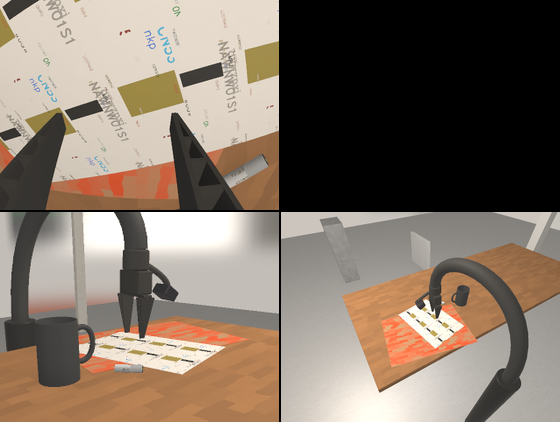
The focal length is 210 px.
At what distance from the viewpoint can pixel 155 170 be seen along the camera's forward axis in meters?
0.18

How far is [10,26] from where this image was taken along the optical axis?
0.10 m

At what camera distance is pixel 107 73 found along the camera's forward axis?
12.5 centimetres

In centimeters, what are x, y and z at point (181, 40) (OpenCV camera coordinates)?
(2.4, -3.6, 11.1)

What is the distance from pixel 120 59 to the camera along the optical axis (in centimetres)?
11.9

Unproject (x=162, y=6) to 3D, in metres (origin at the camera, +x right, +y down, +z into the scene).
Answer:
(0.012, -0.052, 0.100)

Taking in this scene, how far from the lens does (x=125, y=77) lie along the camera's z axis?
0.414 ft

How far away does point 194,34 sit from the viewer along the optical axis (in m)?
0.11

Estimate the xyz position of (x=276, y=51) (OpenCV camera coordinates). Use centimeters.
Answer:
(8.8, -3.5, 11.0)

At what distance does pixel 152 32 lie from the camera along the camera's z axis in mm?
109

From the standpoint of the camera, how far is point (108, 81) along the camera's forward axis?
128mm

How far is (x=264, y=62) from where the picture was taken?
11.6 centimetres
